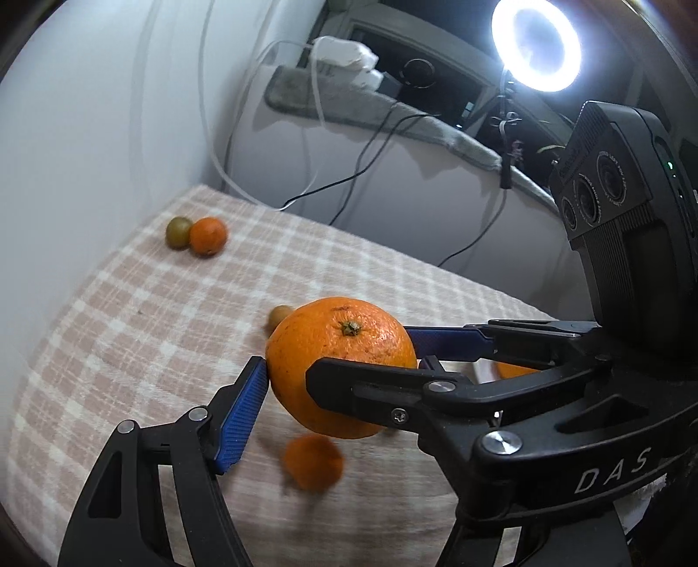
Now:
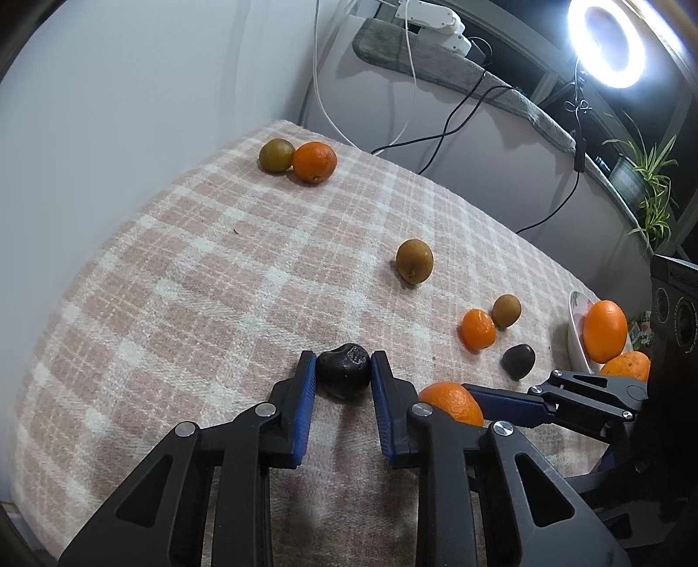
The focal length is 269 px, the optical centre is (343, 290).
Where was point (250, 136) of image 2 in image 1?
[164, 209]
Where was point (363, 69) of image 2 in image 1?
[276, 119]
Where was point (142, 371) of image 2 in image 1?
[81, 421]
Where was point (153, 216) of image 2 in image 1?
[84, 300]
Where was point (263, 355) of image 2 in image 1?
[154, 410]
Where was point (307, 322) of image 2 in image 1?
[185, 386]
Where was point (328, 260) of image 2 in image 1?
[208, 331]
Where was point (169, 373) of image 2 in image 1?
[97, 423]
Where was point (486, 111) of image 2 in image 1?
[399, 144]
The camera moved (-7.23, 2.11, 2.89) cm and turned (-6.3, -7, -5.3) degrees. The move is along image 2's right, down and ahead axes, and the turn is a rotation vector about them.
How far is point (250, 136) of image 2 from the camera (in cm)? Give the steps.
Same point in image 1: (164, 209)
Lens distortion: too large to triangulate
Depth by eye ≈ 24.5 cm
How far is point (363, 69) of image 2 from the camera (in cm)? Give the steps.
Same point in image 1: (276, 119)
Lens distortion: too large to triangulate
Depth by eye ≈ 32.7 cm
